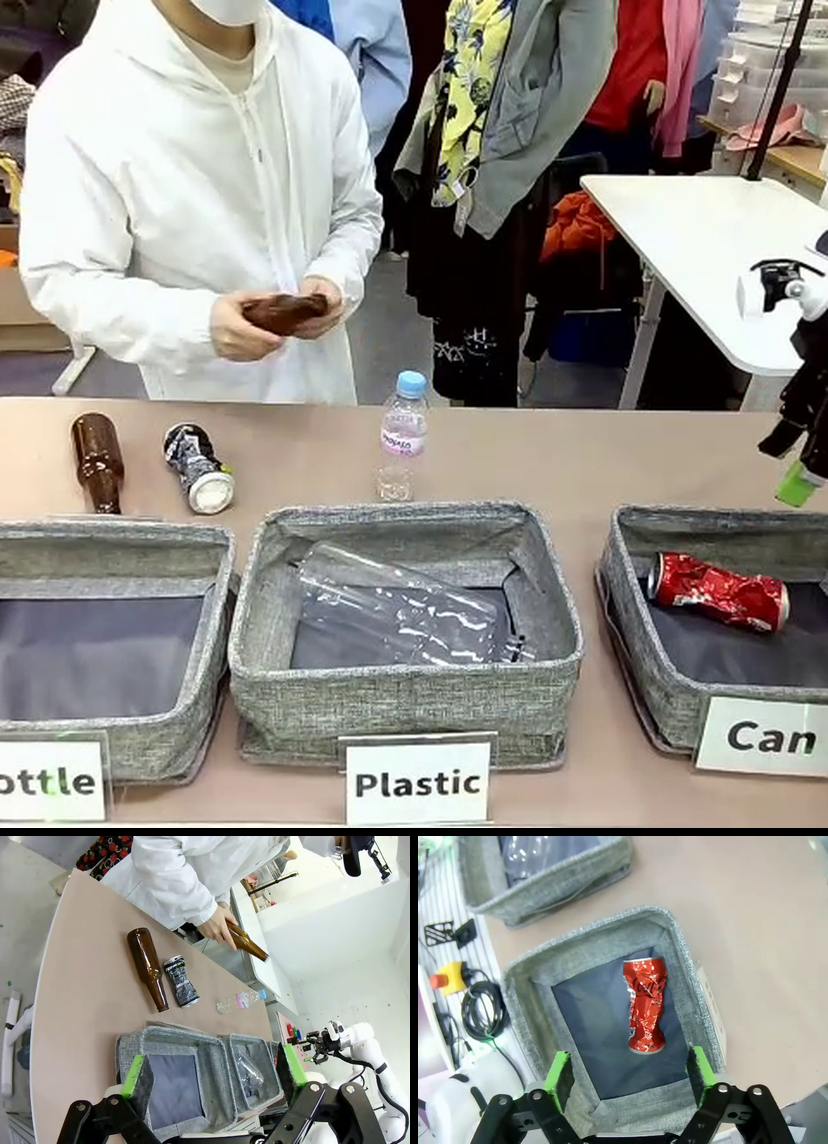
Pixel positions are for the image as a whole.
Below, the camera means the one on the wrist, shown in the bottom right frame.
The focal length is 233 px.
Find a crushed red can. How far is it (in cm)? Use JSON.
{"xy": [643, 1006], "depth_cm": 28.9}
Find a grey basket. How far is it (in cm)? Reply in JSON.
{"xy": [526, 1003], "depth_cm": 30.1}
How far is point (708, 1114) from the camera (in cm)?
8.0
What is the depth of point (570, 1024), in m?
0.34
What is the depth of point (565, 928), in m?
0.33
